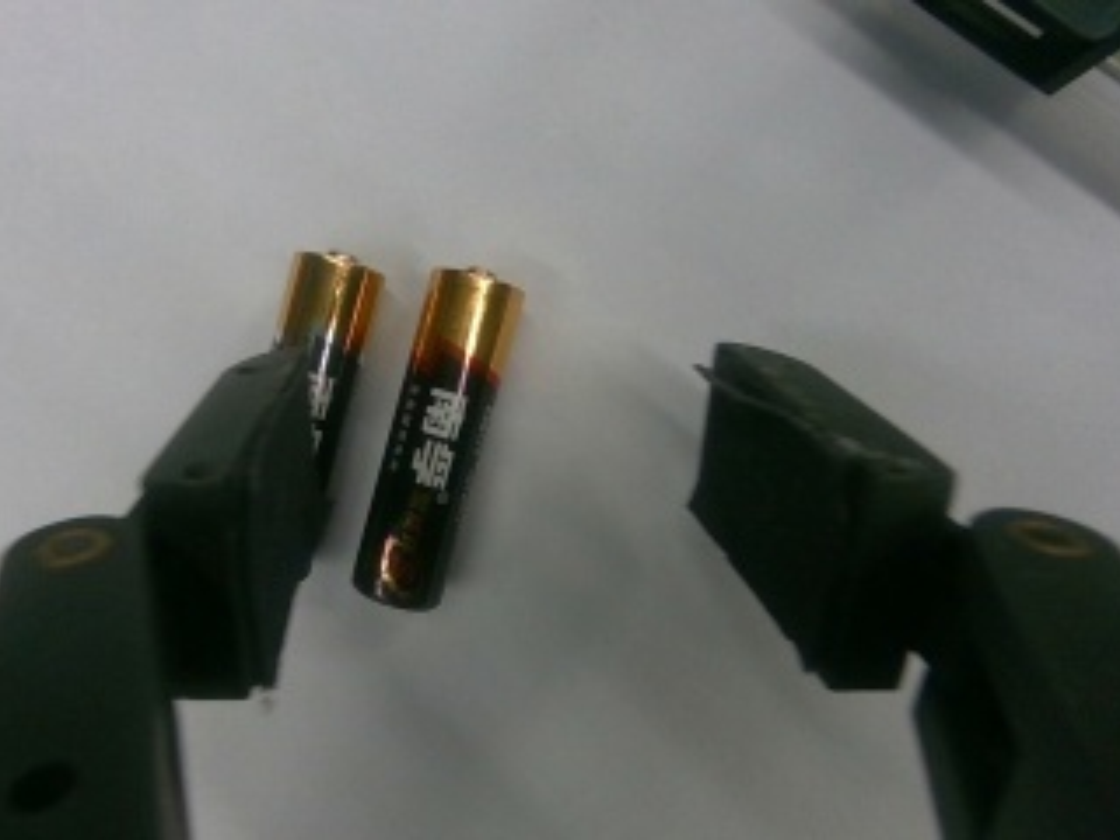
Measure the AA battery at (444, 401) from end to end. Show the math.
Physical size ≈ 5.0 cm
Edge pixels: (388, 604), (482, 270)
Size in the image = sqrt((482 - 388)^2 + (604 - 270)^2) = 347 px
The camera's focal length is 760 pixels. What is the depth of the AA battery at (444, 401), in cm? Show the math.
Depth = focal length * physical size / size in the image = 760 * 5.0 / 347 = 11.0 cm
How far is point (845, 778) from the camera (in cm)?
11.4
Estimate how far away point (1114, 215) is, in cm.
10.8
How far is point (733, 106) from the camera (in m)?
0.114
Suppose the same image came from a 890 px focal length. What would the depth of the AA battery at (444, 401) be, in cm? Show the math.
Depth = focal length * physical size / size in the image = 890 * 5.0 / 347 = 12.8 cm
